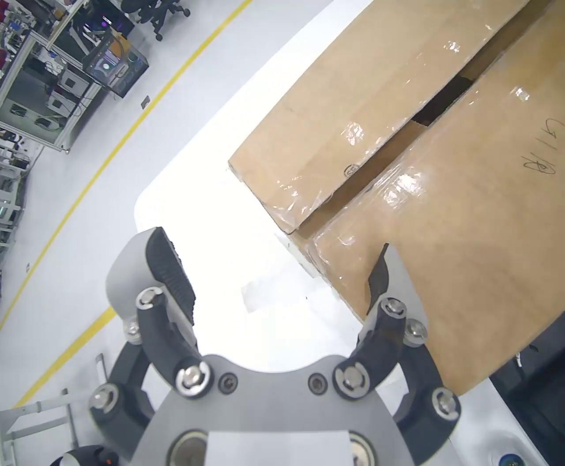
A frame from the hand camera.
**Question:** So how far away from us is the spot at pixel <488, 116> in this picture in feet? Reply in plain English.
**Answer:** From the viewpoint of this photo, the spot at pixel <488, 116> is 0.4 feet away.

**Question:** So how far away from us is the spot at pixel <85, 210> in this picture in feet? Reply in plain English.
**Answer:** From the viewpoint of this photo, the spot at pixel <85, 210> is 6.7 feet away.

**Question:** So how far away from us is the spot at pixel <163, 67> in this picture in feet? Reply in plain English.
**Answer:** From the viewpoint of this photo, the spot at pixel <163, 67> is 6.4 feet away.

